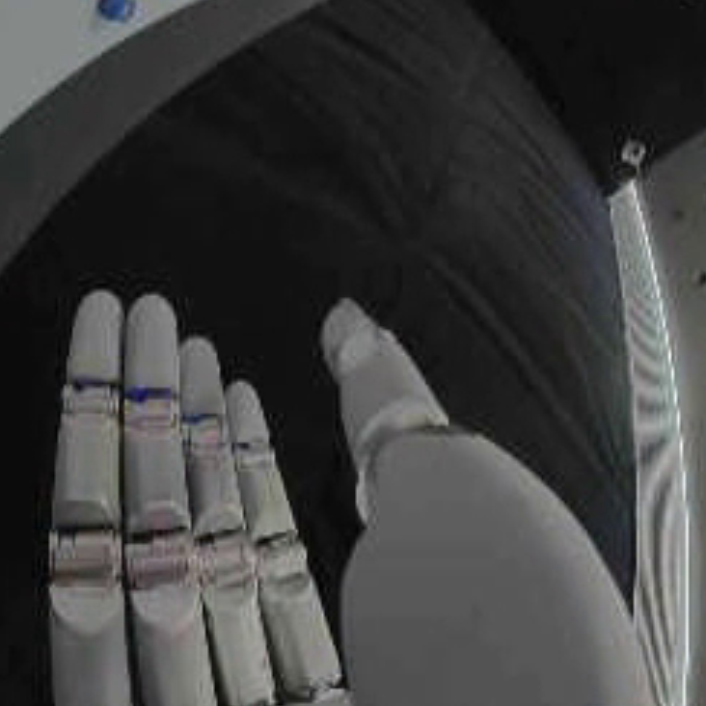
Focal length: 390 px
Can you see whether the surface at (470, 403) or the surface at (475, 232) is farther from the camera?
the surface at (475, 232)
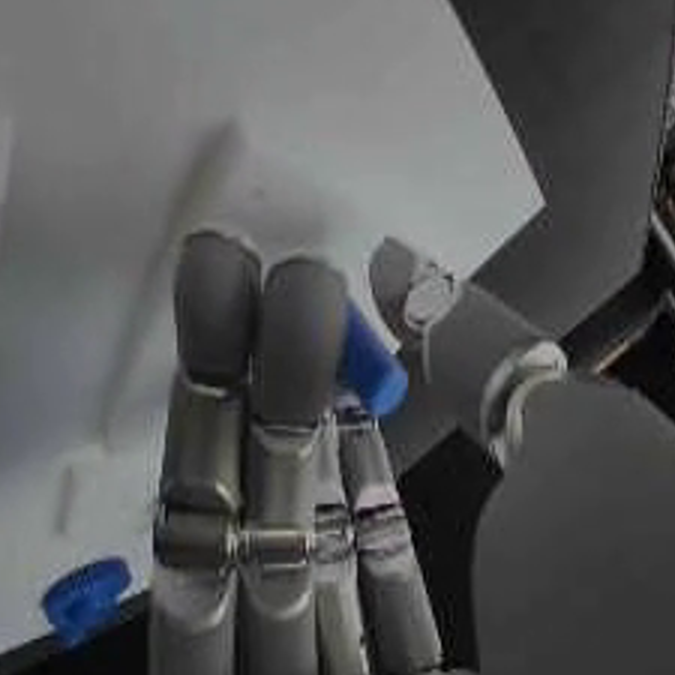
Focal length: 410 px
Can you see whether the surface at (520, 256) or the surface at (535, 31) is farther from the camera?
the surface at (520, 256)
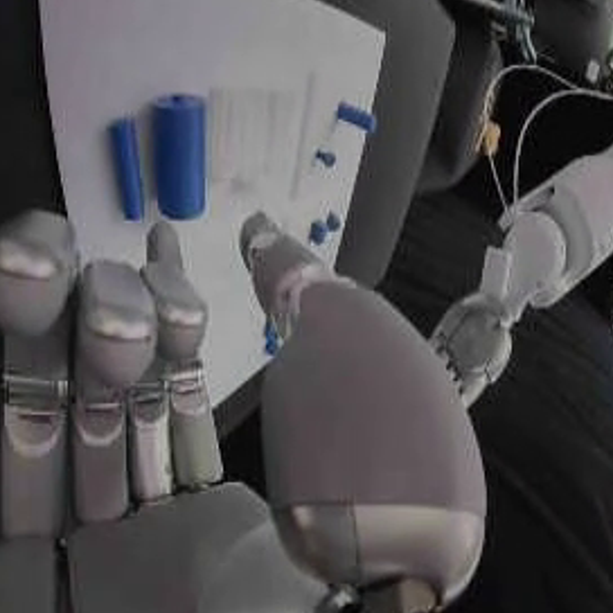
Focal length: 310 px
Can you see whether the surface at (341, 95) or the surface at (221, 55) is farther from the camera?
the surface at (341, 95)
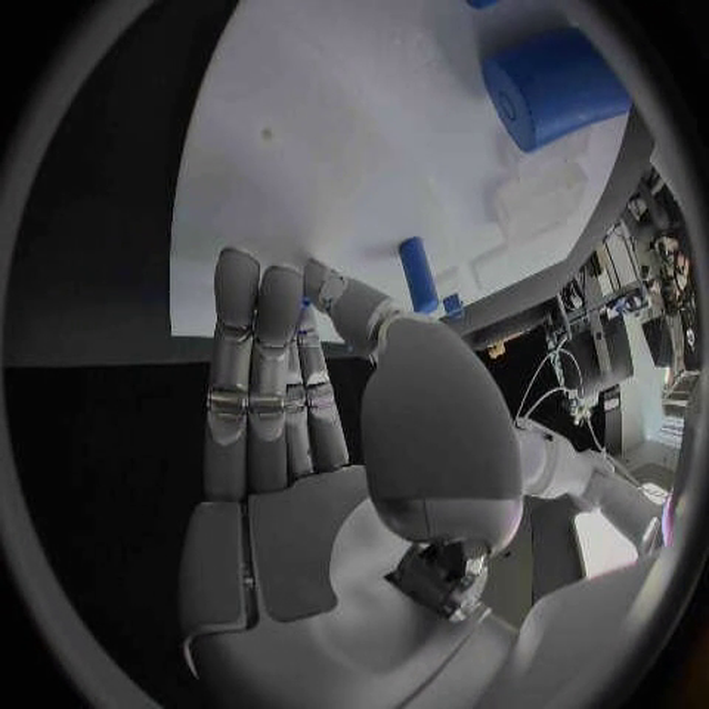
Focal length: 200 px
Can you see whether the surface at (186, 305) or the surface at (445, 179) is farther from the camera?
the surface at (186, 305)
